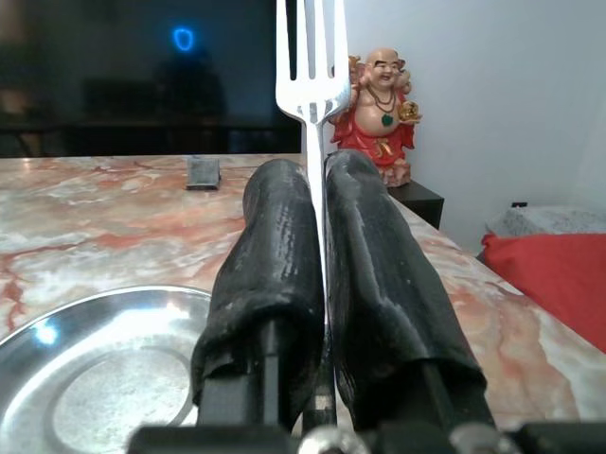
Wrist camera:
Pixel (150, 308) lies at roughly 35 centimeters from the camera.
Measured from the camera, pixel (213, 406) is 7 centimeters away.
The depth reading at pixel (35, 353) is 30 centimeters.
